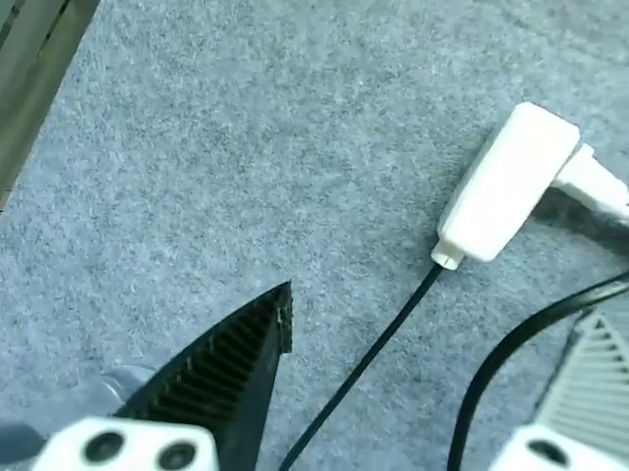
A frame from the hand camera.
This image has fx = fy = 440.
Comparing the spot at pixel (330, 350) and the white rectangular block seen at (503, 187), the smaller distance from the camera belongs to the white rectangular block seen at (503, 187).
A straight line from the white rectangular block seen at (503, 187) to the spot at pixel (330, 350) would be 9.0 centimetres long.
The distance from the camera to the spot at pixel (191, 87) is 19.0 centimetres.
